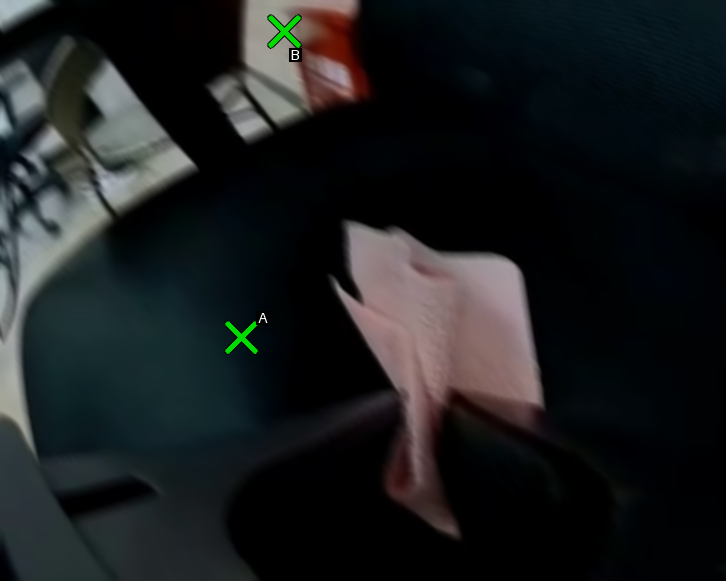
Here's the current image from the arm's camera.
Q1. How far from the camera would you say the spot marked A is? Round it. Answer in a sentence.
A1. Along the camera's viewing axis, the spot marked A is 16 cm out.

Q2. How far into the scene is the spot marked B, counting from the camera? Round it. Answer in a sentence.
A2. From the viewpoint of this photo, the spot marked B is 103 cm away.

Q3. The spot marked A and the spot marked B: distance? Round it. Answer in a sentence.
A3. Between the spot marked A and the spot marked B, the distance is 143 cm.

